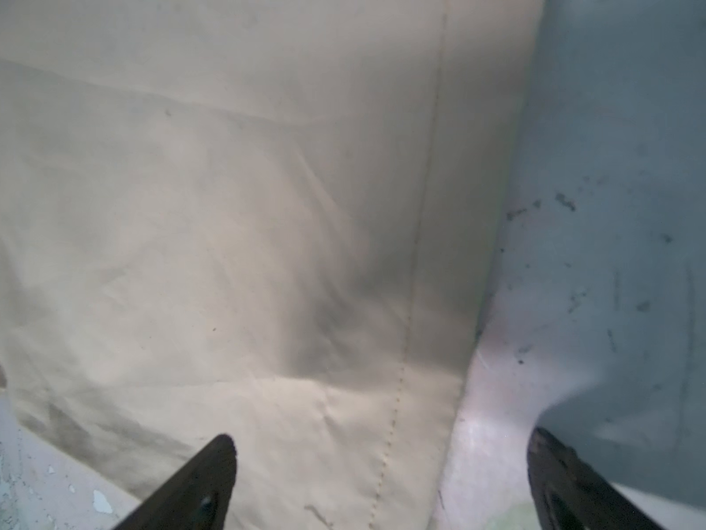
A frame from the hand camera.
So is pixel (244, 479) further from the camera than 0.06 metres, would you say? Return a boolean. true
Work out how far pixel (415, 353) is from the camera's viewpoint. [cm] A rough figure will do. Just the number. 10
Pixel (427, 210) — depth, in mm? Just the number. 93
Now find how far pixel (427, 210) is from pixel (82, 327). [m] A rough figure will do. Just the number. 0.19
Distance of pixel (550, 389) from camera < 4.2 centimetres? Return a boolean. false
